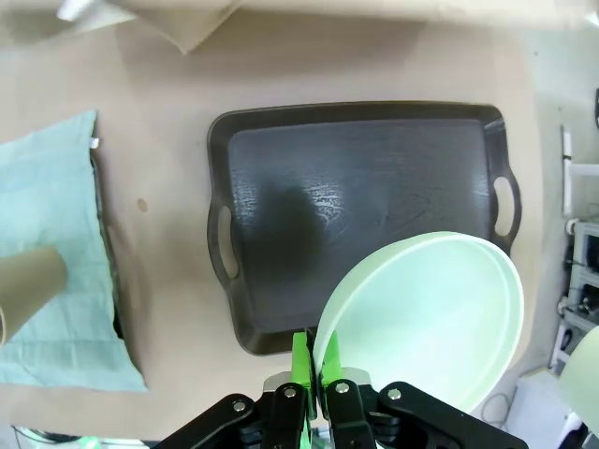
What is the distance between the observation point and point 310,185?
0.402m

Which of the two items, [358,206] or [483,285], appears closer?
[483,285]

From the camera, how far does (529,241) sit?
512mm

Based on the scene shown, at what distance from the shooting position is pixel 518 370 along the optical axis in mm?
1460

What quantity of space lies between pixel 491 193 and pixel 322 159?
0.948 feet

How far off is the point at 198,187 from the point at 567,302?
196.1 cm

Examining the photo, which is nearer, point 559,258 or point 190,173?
point 190,173

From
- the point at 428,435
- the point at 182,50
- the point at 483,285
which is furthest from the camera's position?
the point at 182,50

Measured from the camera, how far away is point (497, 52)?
439 mm

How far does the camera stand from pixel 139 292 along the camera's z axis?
1.238ft

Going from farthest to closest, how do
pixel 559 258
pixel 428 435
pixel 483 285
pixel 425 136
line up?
pixel 559 258
pixel 425 136
pixel 483 285
pixel 428 435

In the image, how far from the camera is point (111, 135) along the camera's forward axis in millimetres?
339

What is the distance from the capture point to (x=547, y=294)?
4.660 ft

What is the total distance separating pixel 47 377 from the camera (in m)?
0.346

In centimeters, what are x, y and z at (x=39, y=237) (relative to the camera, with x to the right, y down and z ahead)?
(-30.0, 0.6, 32.3)

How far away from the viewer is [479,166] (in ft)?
1.510

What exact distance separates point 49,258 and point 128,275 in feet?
0.329

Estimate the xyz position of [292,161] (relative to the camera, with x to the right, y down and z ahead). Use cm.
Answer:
(-0.1, -8.3, 39.4)

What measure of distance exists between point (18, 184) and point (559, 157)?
195.4 centimetres

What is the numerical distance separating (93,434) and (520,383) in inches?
75.56

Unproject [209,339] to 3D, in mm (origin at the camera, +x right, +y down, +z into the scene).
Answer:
(-107, 137, 409)

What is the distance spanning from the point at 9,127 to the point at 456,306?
0.486m

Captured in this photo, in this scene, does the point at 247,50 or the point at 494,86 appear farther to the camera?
the point at 494,86
